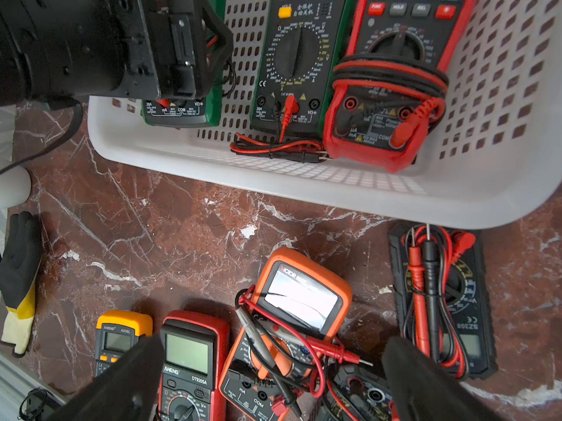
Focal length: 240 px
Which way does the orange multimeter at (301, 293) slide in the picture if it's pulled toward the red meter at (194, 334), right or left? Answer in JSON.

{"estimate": "left"}

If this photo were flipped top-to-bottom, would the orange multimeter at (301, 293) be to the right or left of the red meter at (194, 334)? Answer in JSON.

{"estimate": "right"}

